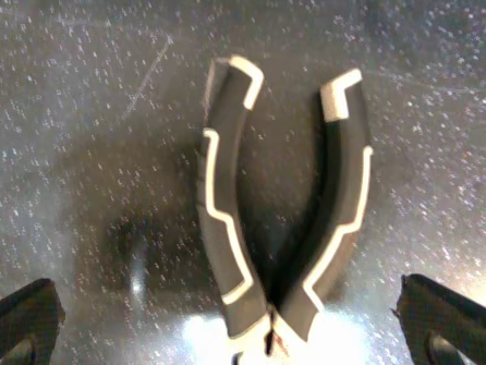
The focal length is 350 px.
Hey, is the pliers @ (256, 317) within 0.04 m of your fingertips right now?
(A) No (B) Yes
(B) Yes
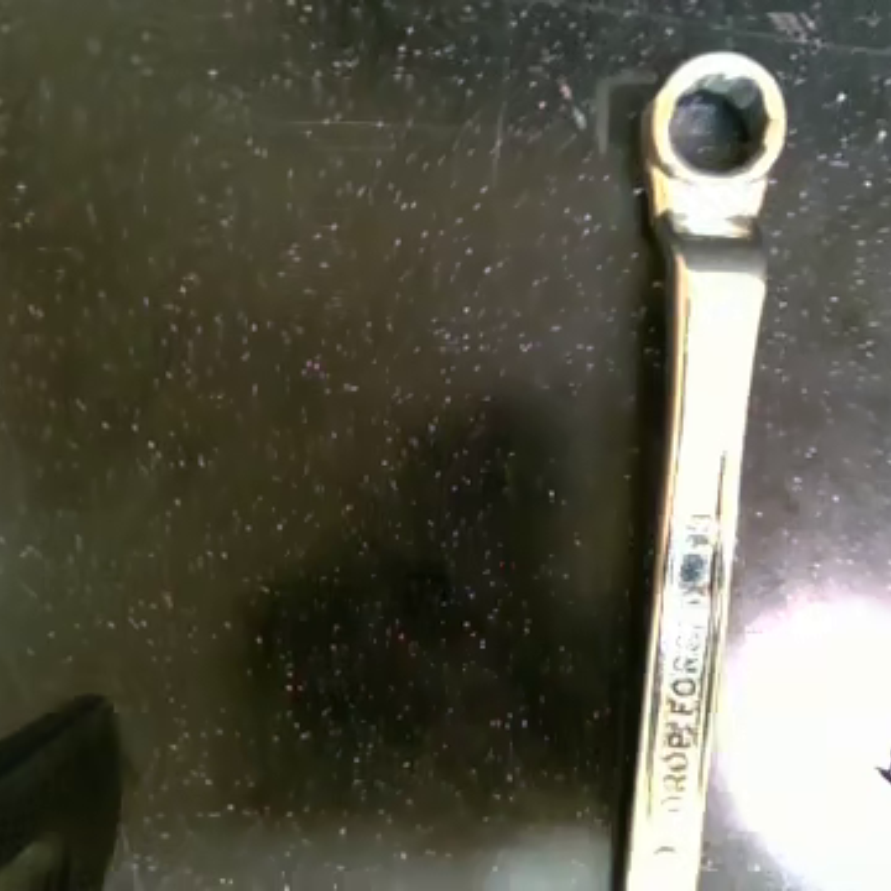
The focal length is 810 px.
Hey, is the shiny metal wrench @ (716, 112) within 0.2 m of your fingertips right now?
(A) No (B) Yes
(B) Yes
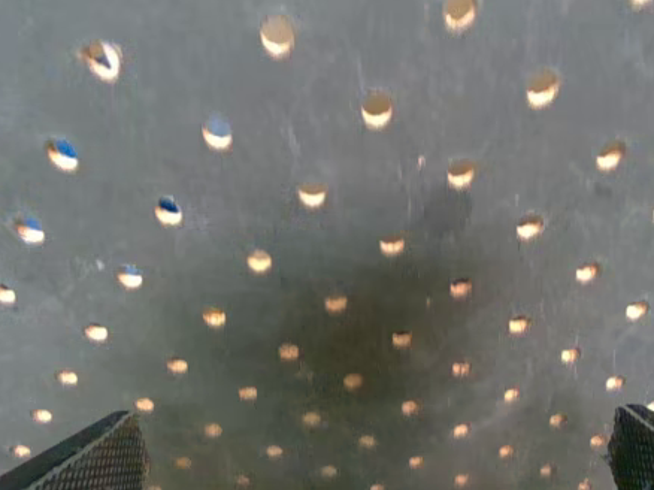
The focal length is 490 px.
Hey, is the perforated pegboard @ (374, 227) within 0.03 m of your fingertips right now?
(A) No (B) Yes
(A) No
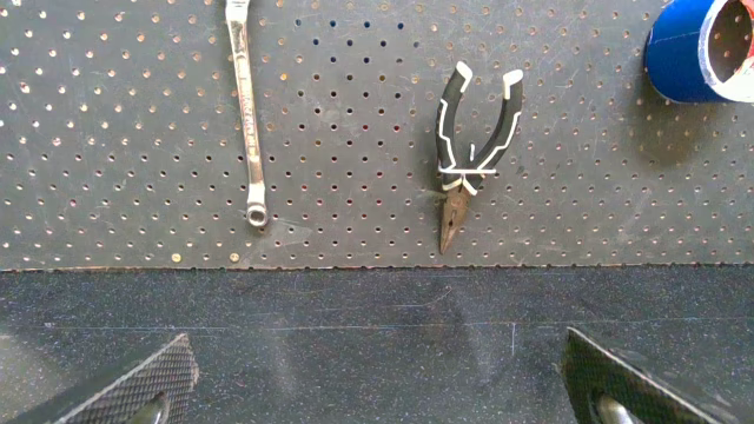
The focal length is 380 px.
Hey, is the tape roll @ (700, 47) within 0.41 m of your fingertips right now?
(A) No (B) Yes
(B) Yes
